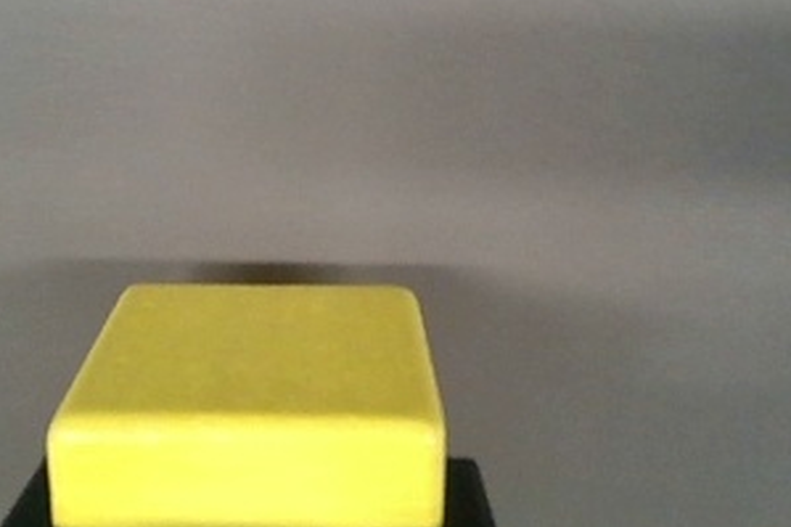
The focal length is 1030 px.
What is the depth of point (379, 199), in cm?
20.0
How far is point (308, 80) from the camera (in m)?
0.194
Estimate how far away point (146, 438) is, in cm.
13.1
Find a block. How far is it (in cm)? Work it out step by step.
Location: (249, 435)
Edge pixels: (54, 520), (440, 520)
Span in the image = 440 - 54 = 386 px
Real span ≈ 5.0 cm
Depth = focal length · real span / span in the image = 1030 · 5.0 / 386 = 13.3 cm
